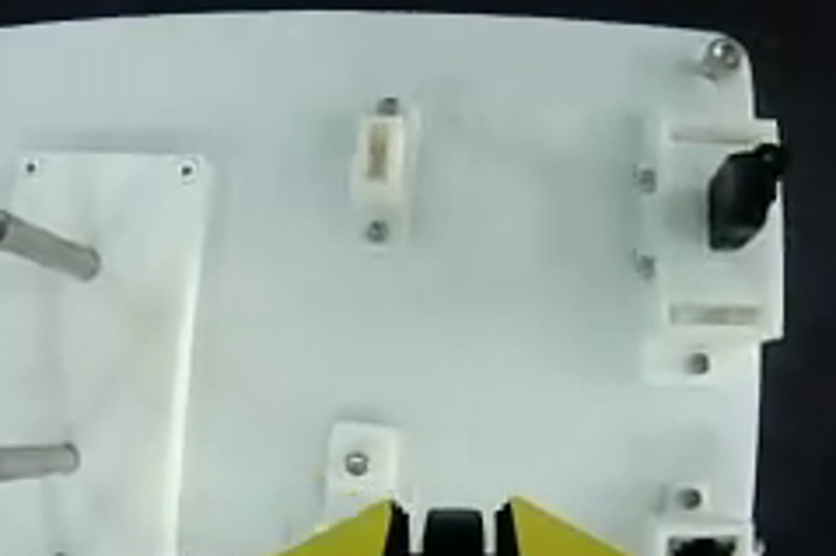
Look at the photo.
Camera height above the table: 7.2 inches
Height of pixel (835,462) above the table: 0.0 inches
